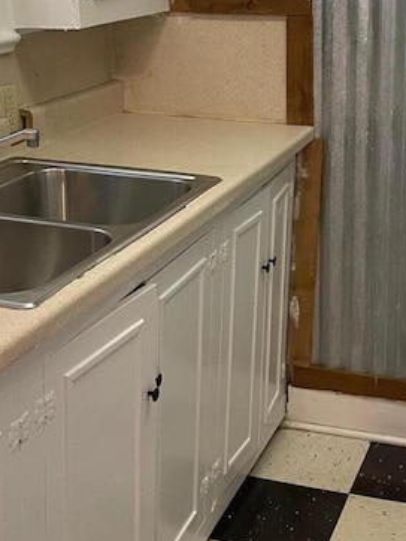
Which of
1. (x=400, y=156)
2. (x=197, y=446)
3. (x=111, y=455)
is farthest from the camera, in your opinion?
(x=400, y=156)

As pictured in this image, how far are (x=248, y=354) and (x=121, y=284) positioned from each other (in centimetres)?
93

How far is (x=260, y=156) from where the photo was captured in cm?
246

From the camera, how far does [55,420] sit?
162cm

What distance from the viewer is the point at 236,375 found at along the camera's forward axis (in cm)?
251

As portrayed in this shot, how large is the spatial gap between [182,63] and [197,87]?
0.08 m

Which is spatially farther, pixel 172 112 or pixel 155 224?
pixel 172 112

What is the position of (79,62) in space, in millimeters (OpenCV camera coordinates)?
(-345, -583, 2788)

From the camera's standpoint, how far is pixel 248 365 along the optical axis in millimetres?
2601

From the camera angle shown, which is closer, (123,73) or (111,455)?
(111,455)

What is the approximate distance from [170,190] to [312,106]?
707 mm

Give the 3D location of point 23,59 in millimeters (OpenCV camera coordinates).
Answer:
(-456, -536, 2527)

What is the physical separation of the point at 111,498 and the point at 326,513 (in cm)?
94

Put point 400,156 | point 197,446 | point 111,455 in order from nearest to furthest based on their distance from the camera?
point 111,455, point 197,446, point 400,156

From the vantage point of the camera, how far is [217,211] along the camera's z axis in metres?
2.10

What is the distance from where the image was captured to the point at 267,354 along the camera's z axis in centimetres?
277

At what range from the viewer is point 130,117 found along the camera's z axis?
293 centimetres

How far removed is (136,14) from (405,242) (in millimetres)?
963

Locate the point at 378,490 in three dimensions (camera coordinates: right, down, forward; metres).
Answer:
(0.47, 0.58, 2.72)

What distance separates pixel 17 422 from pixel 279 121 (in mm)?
1540

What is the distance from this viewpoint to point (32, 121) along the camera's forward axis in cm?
254

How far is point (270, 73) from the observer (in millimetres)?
2786
